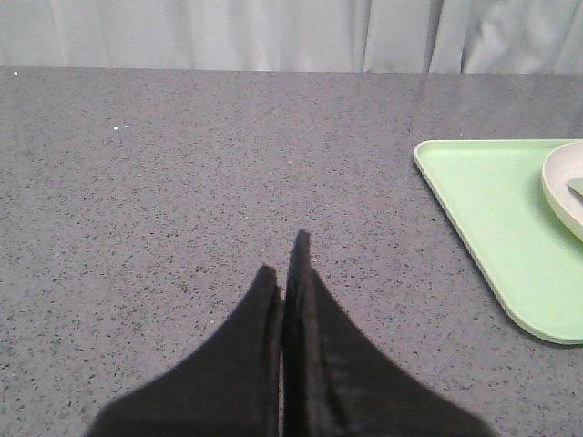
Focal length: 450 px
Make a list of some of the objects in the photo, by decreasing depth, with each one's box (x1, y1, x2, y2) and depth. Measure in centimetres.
white bowl: [542, 141, 583, 240]; 48.9 cm
green cutting board: [414, 139, 583, 344]; 46.3 cm

